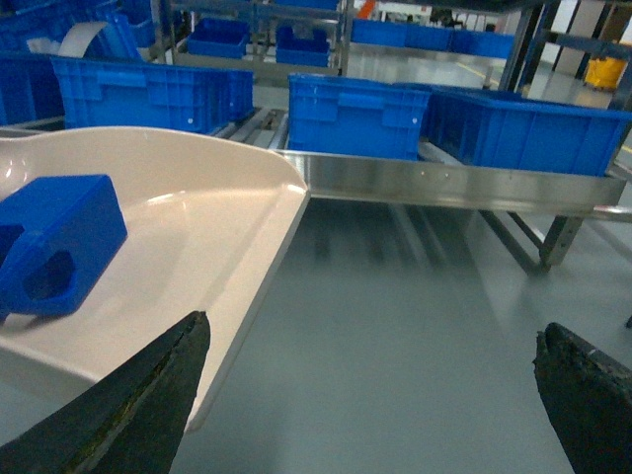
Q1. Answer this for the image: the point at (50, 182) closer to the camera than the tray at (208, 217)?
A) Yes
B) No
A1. A

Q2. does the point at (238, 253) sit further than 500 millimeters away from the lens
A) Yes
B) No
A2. B

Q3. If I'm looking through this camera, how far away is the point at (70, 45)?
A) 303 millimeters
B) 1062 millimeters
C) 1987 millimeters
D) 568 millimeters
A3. B

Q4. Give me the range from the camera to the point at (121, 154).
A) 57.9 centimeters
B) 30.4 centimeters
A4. B

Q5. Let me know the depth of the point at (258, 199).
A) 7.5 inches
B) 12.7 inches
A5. B

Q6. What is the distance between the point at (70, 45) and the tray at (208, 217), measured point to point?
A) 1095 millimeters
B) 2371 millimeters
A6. A

